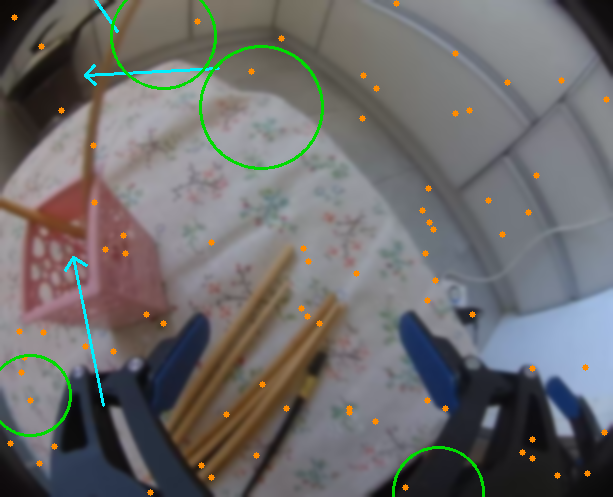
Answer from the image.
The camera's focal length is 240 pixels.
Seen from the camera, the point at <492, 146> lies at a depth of 39.3 centimeters.
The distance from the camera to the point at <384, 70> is 53.2 centimeters.
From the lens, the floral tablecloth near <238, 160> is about 22.5 centimeters away.
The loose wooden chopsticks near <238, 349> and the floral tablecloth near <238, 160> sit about 18.0 centimeters from each other.
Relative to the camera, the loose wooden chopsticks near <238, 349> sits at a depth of 16.4 centimeters.
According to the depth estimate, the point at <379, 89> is 60.0 centimeters from the camera.
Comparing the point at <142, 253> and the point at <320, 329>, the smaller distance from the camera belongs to the point at <142, 253>.
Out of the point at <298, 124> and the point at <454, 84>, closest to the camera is the point at <298, 124>.
